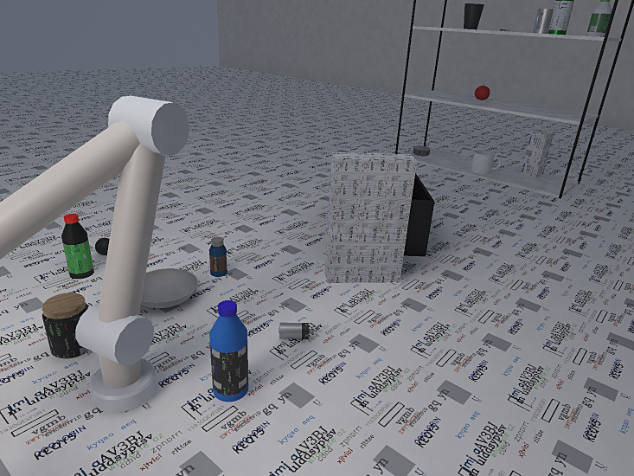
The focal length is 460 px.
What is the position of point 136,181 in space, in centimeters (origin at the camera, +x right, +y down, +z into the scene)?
(-27.0, -8.5, 69.8)

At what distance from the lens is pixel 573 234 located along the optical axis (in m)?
1.53

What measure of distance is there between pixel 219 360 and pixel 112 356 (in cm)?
16.0

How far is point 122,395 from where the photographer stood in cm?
75.2

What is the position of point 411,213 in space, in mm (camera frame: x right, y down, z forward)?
(262, -69, 1277)

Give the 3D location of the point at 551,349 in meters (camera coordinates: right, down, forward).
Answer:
(0.496, 0.235, 0.966)

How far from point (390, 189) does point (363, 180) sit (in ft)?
0.23

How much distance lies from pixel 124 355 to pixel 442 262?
88.4cm

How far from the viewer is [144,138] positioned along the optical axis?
68.1 centimetres

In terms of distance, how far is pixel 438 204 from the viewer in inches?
68.39

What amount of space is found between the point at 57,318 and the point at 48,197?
0.28 metres

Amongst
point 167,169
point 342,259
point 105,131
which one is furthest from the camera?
point 167,169

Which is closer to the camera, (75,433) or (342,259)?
(75,433)

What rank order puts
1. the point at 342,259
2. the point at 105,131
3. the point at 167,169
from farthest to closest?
the point at 167,169
the point at 342,259
the point at 105,131

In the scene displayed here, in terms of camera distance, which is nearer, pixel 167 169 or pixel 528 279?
pixel 528 279

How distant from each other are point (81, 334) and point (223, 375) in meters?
0.23

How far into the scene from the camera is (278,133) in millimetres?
2690

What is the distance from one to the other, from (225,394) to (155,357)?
188 millimetres

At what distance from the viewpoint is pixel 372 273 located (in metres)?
1.17

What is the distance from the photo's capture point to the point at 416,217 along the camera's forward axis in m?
1.28

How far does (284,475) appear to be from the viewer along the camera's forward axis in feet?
2.20

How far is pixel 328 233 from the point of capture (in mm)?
1147
